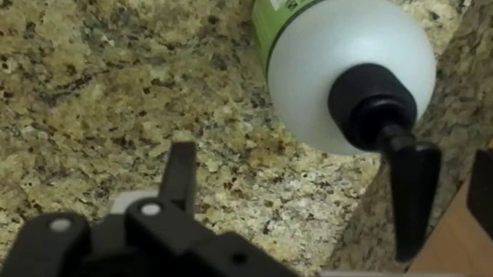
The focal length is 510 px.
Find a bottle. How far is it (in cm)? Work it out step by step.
Location: (346, 56)
Edge pixels: (309, 144), (429, 43)
Span in pixels = √((429 - 309)² + (144 - 43)²) = 157 px
Actual span ≈ 5.9 cm
Distance from the camera = focal length × actual span / span in pixels = 510 × 5.9 / 157 = 19.2 cm
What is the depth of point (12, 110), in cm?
32.1
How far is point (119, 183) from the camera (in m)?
0.346
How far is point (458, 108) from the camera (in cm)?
28.6
